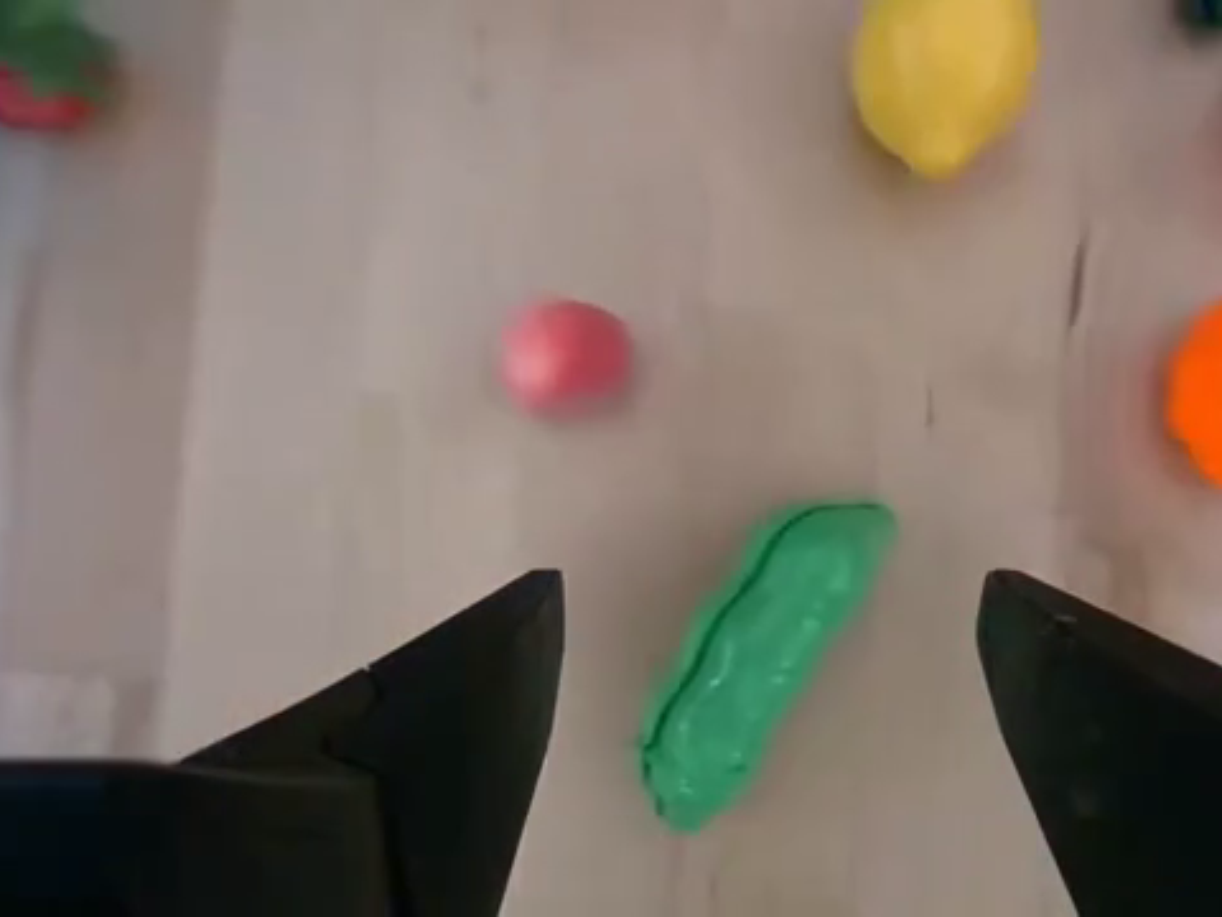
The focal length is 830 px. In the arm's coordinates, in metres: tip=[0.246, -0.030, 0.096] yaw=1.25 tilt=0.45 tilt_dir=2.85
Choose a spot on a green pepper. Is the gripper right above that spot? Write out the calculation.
Green pepper: pixel (767, 622)
Where the gripper would land: (727, 584)
Offset right in the image ≈ 0.008 m
Offset up in the image ≈ -0.009 m
Image right, in the arm's axes = (cos(yaw), sin(yaw)) = (cos(1.25), sin(1.25)) = (0.315, 0.949)
Image up, in the arm's axes = (-sin(yaw), cos(yaw)) = (-0.949, 0.315)
Move = offset right × image right + offset up × image up = 0.008 × (0.315, 0.949) + (-0.009) × (-0.949, 0.315) = (0.011, 0.005) m
Target = tip + move = (0.246, -0.030) + (0.011, 0.005) = (0.257, -0.025) m
Distance to move = √(0.011² + 0.005²) = 0.012 m
Lined up (within 0.02 m)? 0.012 < 0.02, so yes
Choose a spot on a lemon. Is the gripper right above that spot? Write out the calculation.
Lemon: pixel (943, 54)
Where the gripper would land: (727, 584)
Offset right in the image ≈ 0.048 m
Offset up in the image ≈ 0.117 m
Image right, in the arm's axes = (cos(yaw), sin(yaw)) = (cos(1.25), sin(1.25)) = (0.315, 0.949)
Image up, in the arm's axes = (-sin(yaw), cos(yaw)) = (-0.949, 0.315)
Move = offset right × image right + offset up × image up = 0.048 × (0.315, 0.949) + 0.117 × (-0.949, 0.315) = (-0.096, 0.082) m
Target = tip + move = (0.246, -0.030) + (-0.096, 0.082) = (0.150, 0.052) m
Distance to move = √((-0.096)² + 0.082²) = 0.126 m
Lined up (within 0.02 m)? 0.126 ≥ 0.02, so no
